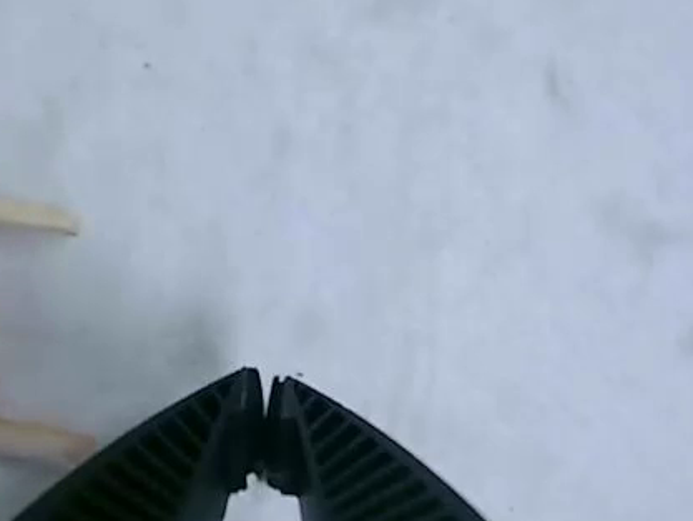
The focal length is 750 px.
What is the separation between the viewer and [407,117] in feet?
0.53

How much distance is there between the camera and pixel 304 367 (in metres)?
0.15

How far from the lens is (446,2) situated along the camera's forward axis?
6.51 inches

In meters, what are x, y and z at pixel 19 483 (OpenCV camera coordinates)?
(-0.057, 0.039, 0.128)

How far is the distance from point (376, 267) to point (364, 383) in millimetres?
24

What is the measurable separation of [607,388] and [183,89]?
0.11m

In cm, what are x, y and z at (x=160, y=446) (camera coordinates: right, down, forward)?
(-2.7, 2.7, 10.7)

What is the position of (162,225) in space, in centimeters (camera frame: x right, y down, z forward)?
(-3.5, -0.7, 14.0)

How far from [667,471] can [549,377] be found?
3.8 centimetres

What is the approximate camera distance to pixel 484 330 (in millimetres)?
166

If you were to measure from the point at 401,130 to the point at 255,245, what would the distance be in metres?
0.04

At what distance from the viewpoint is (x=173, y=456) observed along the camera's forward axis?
4.12 inches

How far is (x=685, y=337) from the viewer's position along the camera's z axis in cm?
18.5

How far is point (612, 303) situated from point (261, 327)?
8.2 centimetres

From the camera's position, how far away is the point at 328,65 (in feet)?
0.51

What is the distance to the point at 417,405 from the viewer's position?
0.524 feet

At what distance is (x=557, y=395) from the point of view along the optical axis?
171 mm

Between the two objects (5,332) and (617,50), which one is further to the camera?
(617,50)

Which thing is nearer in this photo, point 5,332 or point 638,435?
point 5,332

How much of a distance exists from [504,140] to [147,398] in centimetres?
9.2
